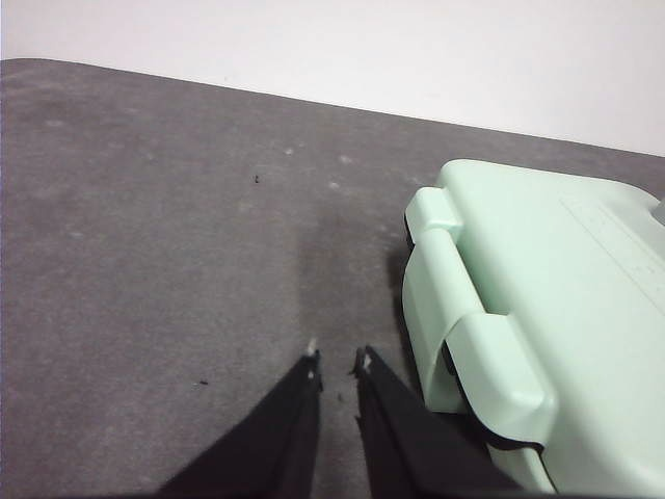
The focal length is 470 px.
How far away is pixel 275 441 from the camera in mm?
79

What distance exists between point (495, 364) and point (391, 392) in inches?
4.26

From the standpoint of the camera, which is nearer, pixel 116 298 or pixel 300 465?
pixel 300 465

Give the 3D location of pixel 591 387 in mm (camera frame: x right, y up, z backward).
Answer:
(92, -50, -173)

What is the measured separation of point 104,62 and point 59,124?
0.689ft

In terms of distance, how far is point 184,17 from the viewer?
0.62 meters

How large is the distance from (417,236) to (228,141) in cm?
29.4

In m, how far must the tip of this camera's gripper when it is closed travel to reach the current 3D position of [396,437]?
0.04

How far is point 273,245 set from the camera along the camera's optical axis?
367mm

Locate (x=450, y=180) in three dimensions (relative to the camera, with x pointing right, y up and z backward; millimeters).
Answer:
(77, 49, -330)

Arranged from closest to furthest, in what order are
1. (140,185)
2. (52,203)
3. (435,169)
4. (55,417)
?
(55,417)
(52,203)
(140,185)
(435,169)

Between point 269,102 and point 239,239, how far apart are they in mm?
351

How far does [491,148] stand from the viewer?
65.1cm

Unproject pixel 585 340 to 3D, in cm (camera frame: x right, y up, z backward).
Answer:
(10.0, -3.7, -19.3)

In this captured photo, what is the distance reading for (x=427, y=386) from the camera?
25.5 centimetres

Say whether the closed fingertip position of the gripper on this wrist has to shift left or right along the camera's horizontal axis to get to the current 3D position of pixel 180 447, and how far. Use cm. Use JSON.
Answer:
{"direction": "left", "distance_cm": 7.5}

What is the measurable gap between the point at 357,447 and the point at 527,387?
0.10m

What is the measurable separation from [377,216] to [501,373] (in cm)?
26.4

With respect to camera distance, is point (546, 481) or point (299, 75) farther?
point (299, 75)

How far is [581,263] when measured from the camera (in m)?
0.24

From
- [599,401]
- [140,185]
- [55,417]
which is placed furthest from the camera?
[140,185]

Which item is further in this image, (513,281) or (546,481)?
(513,281)

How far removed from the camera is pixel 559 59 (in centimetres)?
67.6

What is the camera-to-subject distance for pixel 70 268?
306 millimetres

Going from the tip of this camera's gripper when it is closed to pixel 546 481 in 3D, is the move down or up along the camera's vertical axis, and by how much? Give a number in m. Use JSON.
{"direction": "down", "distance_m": 0.056}

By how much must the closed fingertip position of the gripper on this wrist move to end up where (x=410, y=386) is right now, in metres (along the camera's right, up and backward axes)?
(0.040, -0.049, -0.151)

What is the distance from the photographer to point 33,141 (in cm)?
44.0
